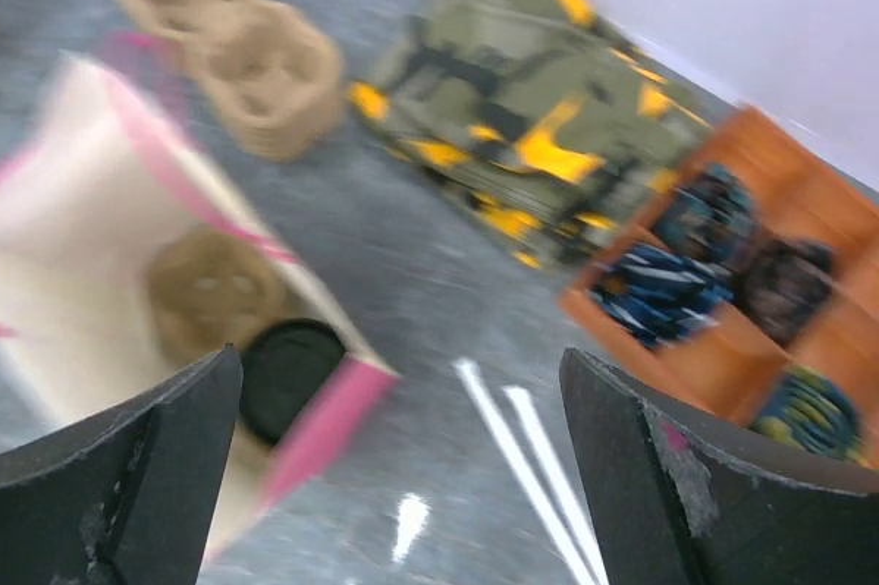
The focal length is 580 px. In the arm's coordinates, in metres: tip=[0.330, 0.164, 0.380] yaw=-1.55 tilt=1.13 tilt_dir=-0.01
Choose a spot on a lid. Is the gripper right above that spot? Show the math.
Lid: pixel (294, 355)
Going straight down, the gripper lands at: (378, 415)
Gap right in the picture: about -0.057 m
Gap up in the picture: about 0.033 m
Picture right, in the arm's axes = (cos(yaw), sin(yaw)) = (cos(-1.55), sin(-1.55)) = (0.021, -1.000)
Picture up, in the arm's axes = (-sin(yaw), cos(yaw)) = (1.000, 0.021)
Move = gap right * picture right + gap up * picture up = -0.057 * (0.021, -1.000) + 0.033 * (1.000, 0.021) = (0.032, 0.058) m
New position = tip + move = (0.330, 0.164) + (0.032, 0.058) = (0.362, 0.222) m
Length of the move = sqrt(0.032^2 + 0.058^2) = 0.066 m
Lined up (within 0.02 m)? 0.066 >= 0.02, so no
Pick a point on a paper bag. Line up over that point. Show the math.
Paper bag: pixel (52, 241)
Going straight down, the gripper lands at: (378, 415)
Gap right in the picture: about -0.190 m
Gap up in the picture: about 0.091 m
Picture right, in the arm's axes = (cos(yaw), sin(yaw)) = (cos(-1.55), sin(-1.55)) = (0.021, -1.000)
Picture up, in the arm's axes = (-sin(yaw), cos(yaw)) = (1.000, 0.021)
Move = gap right * picture right + gap up * picture up = -0.190 * (0.021, -1.000) + 0.091 * (1.000, 0.021) = (0.087, 0.192) m
New position = tip + move = (0.330, 0.164) + (0.087, 0.192) = (0.417, 0.356) m
Length of the move = sqrt(0.087^2 + 0.192^2) = 0.211 m
Lined up before the move (within 0.02 m)? 0.211 >= 0.02, so no
